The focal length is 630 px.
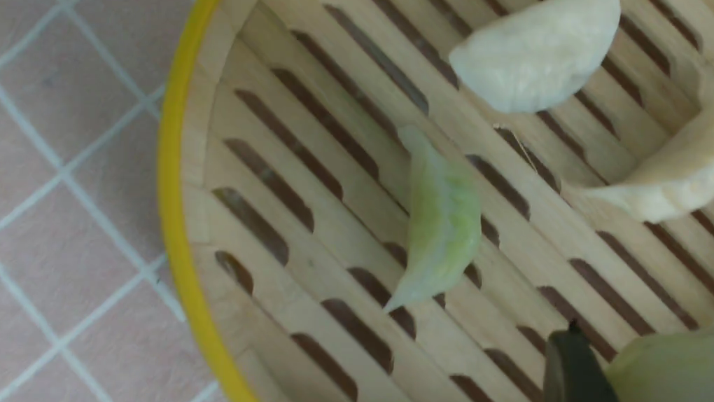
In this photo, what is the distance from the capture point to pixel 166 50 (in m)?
0.247

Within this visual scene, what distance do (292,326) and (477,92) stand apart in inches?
3.95

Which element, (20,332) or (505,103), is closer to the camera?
(505,103)

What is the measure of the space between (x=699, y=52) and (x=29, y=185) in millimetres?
245

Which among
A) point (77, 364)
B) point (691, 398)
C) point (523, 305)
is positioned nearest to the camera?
point (691, 398)

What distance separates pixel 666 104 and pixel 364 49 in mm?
106

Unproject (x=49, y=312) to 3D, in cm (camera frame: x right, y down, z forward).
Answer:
(-11.1, 4.1, 23.8)

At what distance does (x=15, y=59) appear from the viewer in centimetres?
24.9

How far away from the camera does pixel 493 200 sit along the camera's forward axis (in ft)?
0.707

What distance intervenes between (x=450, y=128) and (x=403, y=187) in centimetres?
2.6

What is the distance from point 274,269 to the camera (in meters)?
0.215

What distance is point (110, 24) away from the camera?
0.249 m

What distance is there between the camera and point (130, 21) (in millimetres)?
249

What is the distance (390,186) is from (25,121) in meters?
0.139

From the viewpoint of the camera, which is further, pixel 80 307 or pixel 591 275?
pixel 80 307

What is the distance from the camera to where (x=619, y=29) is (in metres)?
0.218

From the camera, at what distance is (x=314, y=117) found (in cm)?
22.1

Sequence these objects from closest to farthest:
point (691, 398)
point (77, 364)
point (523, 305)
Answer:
point (691, 398), point (523, 305), point (77, 364)

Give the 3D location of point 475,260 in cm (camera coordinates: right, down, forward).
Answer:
(4.0, 2.0, 21.3)

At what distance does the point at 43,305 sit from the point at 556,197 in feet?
0.617

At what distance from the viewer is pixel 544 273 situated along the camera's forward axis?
21.3 centimetres

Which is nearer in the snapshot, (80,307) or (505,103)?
(505,103)

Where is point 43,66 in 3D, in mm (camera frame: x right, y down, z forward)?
(-116, -50, 248)
